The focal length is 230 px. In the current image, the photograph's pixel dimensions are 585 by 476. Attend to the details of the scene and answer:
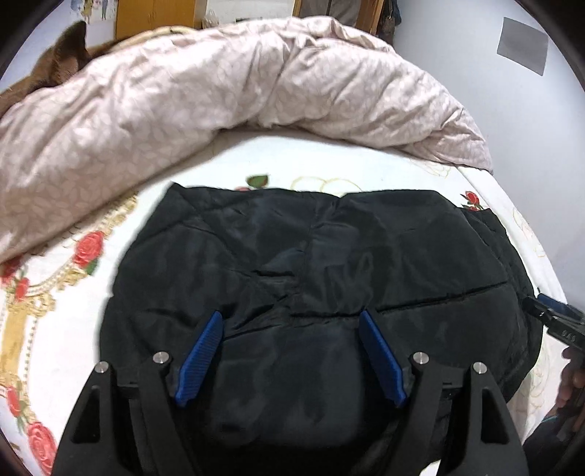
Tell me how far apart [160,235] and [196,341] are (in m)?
0.098

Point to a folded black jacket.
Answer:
[321,264]

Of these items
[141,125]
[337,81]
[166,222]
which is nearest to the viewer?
[166,222]

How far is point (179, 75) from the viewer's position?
0.746 feet

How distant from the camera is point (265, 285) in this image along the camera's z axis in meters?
0.135

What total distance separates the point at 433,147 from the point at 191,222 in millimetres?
610

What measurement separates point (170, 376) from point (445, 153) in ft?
2.280

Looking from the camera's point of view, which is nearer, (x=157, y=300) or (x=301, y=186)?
(x=157, y=300)

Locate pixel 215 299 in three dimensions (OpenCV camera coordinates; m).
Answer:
(-0.043, 0.029, 0.125)

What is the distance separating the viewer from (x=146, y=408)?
44 millimetres

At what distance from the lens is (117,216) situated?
260 millimetres

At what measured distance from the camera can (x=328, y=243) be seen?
153 millimetres

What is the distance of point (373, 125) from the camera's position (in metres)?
0.421

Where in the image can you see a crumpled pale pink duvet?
[219,92]

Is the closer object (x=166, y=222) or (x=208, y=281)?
(x=208, y=281)

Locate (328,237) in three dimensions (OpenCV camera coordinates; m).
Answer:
(0.027, -0.009, 0.156)

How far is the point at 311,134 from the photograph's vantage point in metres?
0.470

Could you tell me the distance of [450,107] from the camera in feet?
1.263

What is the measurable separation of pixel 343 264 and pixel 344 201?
0.063m
